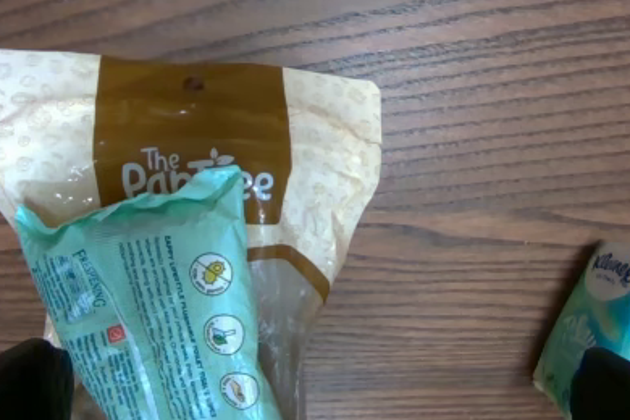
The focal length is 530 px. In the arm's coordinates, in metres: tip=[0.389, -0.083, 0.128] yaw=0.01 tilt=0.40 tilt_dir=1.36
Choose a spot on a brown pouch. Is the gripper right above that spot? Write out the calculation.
Brown pouch: at (186, 151)
Where the gripper would land: (288, 257)
Gap right in the image ~ -0.036 m
Gap up in the image ~ 0.039 m
Image right, in the arm's axes = (cos(yaw), sin(yaw)) = (cos(0.01), sin(0.01)) = (1.000, 0.010)
Image up, in the arm's axes = (-sin(yaw), cos(yaw)) = (-0.010, 1.000)
Move = gap right * image right + gap up * image up = -0.036 * (1.000, 0.010) + 0.039 * (-0.010, 1.000) = (-0.036, 0.039) m
New position = tip + move = (0.389, -0.083) + (-0.036, 0.039) = (0.353, -0.044) m
Length of the move = sqrt((-0.036)**2 + 0.039**2) = 0.053 m
Lined up (within 0.02 m)? 0.053 >= 0.02, so no
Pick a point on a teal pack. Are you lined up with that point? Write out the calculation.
Teal pack: at (162, 330)
Where the gripper would land: (288, 257)
Gap right in the image ~ -0.040 m
Gap up in the image ~ -0.016 m
Image right, in the arm's axes = (cos(yaw), sin(yaw)) = (cos(0.01), sin(0.01)) = (1.000, 0.010)
Image up, in the arm's axes = (-sin(yaw), cos(yaw)) = (-0.010, 1.000)
Move = gap right * image right + gap up * image up = -0.040 * (1.000, 0.010) + (-0.016) * (-0.010, 1.000) = (-0.040, -0.016) m
New position = tip + move = (0.389, -0.083) + (-0.040, -0.016) = (0.349, -0.099) m
Length of the move = sqrt((-0.040)**2 + (-0.016)**2) = 0.043 m
Lined up (within 0.02 m)? 0.043 >= 0.02, so no
